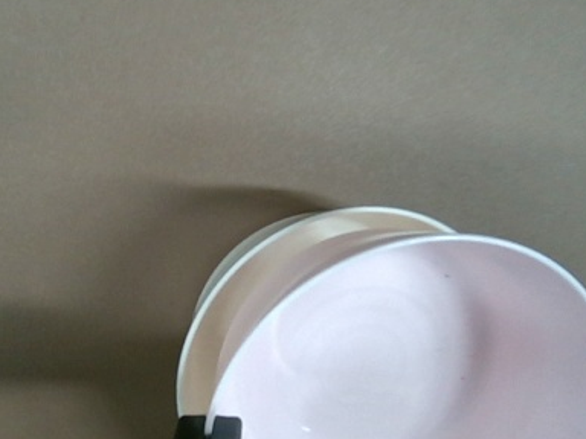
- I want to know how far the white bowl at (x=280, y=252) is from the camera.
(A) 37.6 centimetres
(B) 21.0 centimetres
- B
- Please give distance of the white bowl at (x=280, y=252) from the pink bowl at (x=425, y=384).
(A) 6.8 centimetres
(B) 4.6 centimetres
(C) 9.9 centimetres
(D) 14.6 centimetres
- A
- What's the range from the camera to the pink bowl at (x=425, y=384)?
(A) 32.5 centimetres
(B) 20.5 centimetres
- B
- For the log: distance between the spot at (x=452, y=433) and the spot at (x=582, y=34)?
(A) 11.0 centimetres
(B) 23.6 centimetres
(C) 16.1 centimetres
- C
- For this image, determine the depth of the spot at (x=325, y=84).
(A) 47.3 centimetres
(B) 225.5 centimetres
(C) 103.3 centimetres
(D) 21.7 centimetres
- D
